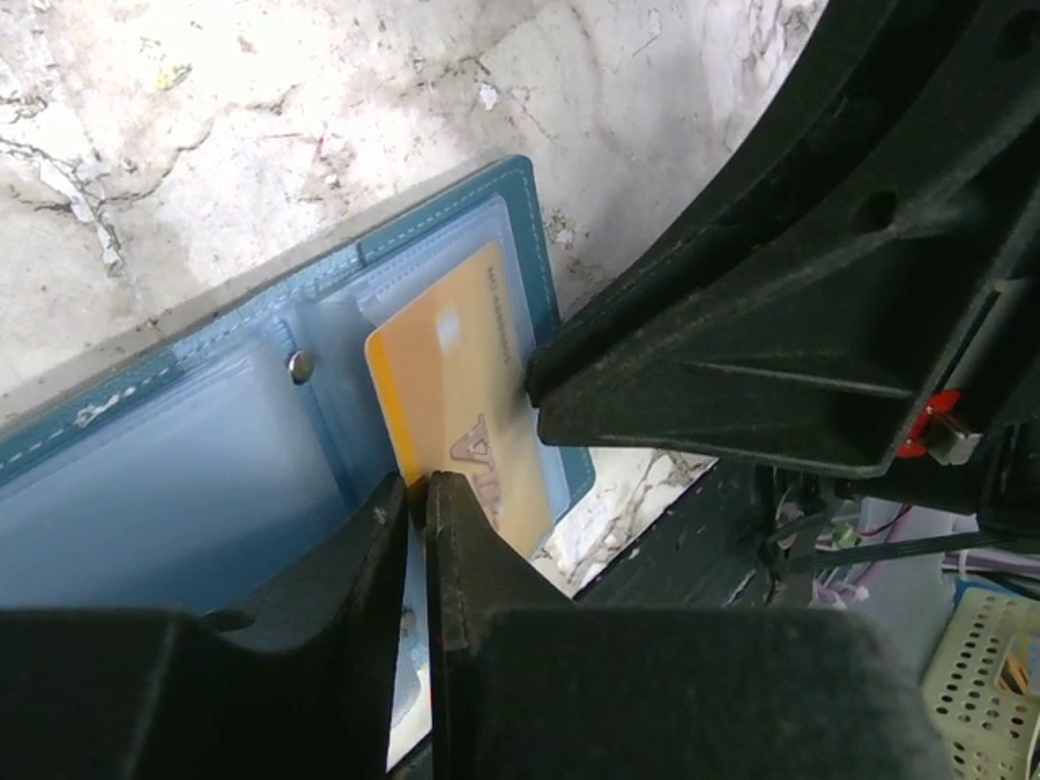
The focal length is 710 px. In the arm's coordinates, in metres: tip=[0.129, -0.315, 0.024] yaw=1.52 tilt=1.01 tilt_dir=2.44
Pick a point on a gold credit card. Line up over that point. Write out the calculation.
Gold credit card: at (444, 358)
Where the gripper would land: (372, 473)
Offset right in the image ≈ 0.011 m
Offset up in the image ≈ 0.027 m
Image right, in the arm's axes = (cos(yaw), sin(yaw)) = (cos(1.52), sin(1.52)) = (0.051, 0.999)
Image up, in the arm's axes = (-sin(yaw), cos(yaw)) = (-0.999, 0.051)
Move = offset right * image right + offset up * image up = 0.011 * (0.051, 0.999) + 0.027 * (-0.999, 0.051) = (-0.026, 0.012) m
New position = tip + move = (0.129, -0.315) + (-0.026, 0.012) = (0.103, -0.303) m
Length of the move = sqrt((-0.026)^2 + 0.012^2) = 0.029 m
Lined up before moving (within 0.02 m)? 0.029 >= 0.02, so no
